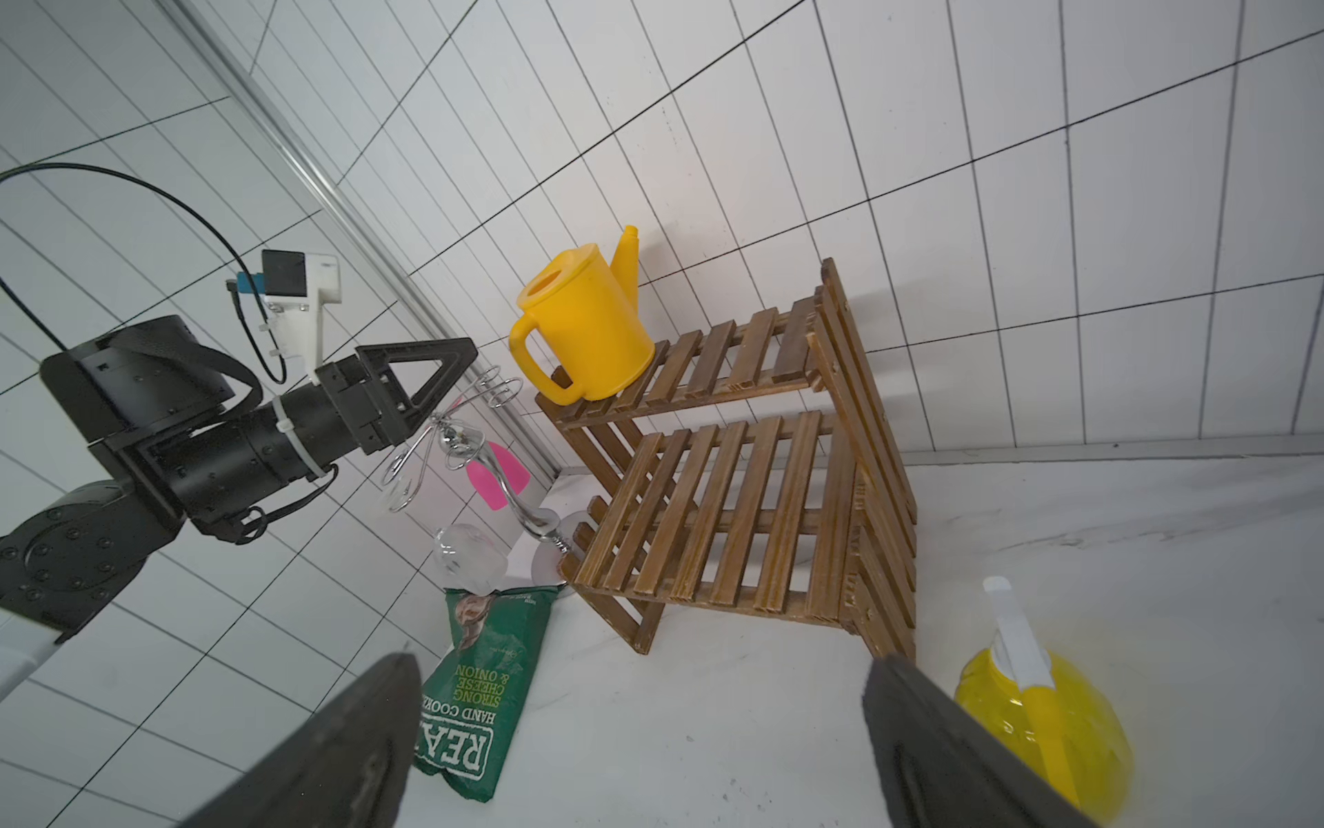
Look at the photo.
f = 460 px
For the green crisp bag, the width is 13.1 cm.
